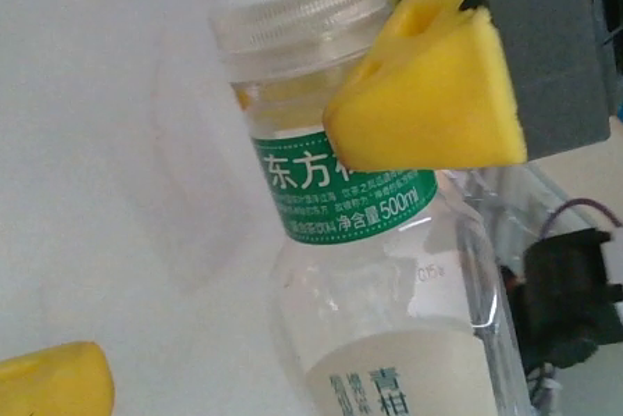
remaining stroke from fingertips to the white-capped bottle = 27 millimetres.
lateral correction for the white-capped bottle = 3 millimetres to the right.
